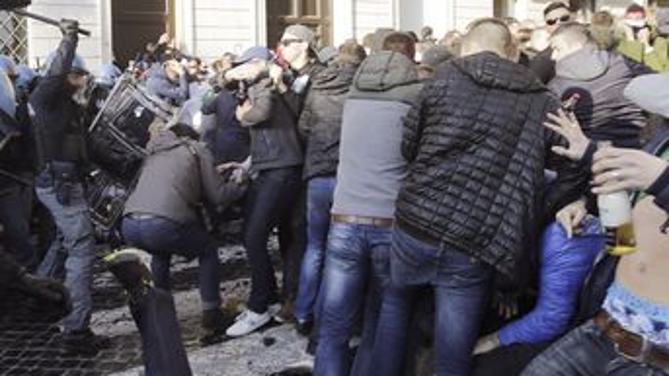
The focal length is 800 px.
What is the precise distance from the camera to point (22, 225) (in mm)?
6370

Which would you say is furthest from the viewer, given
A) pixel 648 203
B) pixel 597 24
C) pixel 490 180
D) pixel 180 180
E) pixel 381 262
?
pixel 597 24

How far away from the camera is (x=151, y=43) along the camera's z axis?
14323 millimetres

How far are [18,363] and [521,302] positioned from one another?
3.27 metres

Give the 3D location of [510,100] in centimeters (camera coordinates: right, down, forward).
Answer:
(66, -33, 312)

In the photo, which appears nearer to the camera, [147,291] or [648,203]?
[648,203]

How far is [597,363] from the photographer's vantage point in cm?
231

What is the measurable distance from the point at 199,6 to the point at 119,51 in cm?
169

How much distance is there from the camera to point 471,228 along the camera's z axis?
3.07 meters

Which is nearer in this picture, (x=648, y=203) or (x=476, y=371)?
(x=648, y=203)

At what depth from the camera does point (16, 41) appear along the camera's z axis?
12674 mm

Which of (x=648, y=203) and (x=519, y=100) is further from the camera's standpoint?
(x=519, y=100)

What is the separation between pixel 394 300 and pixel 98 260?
4638 mm

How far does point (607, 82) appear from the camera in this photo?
396cm

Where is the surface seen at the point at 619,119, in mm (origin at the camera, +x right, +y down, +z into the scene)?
(1281, -309, 3759)

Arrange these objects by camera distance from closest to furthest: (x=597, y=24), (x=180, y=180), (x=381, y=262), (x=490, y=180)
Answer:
(x=490, y=180) → (x=381, y=262) → (x=180, y=180) → (x=597, y=24)

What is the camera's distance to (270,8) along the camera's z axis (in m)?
15.6

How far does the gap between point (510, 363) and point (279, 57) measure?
323 centimetres

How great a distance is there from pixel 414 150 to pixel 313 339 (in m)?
1.97

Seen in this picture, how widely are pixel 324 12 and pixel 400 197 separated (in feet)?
44.4

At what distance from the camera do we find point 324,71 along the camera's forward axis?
513cm

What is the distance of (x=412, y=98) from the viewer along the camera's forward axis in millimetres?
3882

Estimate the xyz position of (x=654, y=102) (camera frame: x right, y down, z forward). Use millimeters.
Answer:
(939, -254, 2460)
